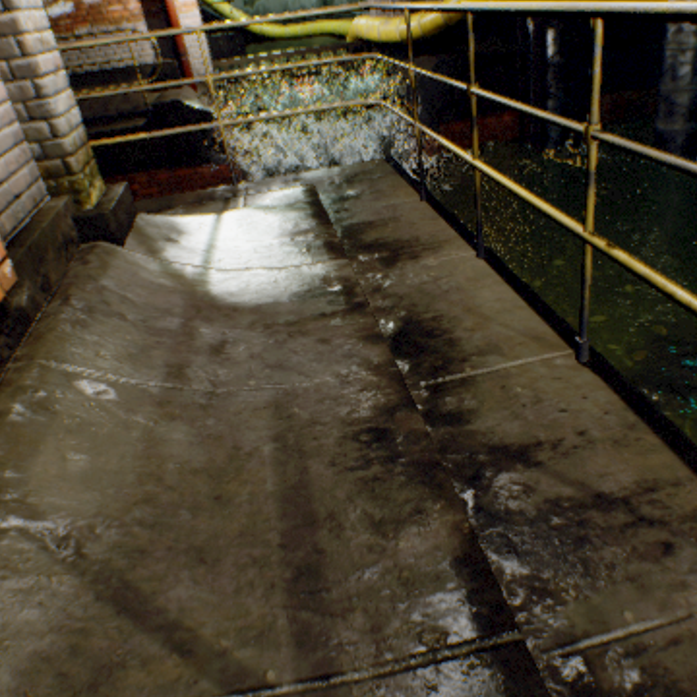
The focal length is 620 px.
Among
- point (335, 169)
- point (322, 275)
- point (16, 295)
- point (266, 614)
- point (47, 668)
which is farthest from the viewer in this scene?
point (335, 169)

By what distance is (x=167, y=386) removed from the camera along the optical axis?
238 centimetres

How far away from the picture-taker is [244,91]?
12.3 m

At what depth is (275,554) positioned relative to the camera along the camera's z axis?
1700mm

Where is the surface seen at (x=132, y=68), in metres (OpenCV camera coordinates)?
(-3.81, -5.00, 11.44)

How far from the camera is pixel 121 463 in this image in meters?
1.95

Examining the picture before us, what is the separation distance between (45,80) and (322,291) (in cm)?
164

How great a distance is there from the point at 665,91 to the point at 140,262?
7765 millimetres

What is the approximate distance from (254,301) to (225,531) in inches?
62.3

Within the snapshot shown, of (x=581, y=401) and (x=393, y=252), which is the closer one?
(x=581, y=401)

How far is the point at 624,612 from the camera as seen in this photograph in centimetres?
154

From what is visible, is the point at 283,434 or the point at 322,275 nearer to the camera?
the point at 283,434

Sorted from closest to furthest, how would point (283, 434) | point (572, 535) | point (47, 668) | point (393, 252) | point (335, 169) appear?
point (47, 668), point (572, 535), point (283, 434), point (393, 252), point (335, 169)

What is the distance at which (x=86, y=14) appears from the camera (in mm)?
11043

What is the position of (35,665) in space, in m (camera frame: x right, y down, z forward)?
(-0.64, 0.66, 1.34)

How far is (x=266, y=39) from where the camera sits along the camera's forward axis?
65.9 ft

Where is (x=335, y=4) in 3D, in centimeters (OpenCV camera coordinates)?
(-30, -993, 1802)

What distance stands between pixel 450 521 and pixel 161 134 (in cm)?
484

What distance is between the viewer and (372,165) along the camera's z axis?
5.83m

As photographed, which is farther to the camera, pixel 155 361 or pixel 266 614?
pixel 155 361

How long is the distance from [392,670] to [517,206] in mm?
11126

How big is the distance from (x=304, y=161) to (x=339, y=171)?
17.1ft

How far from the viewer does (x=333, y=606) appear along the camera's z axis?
5.08 feet
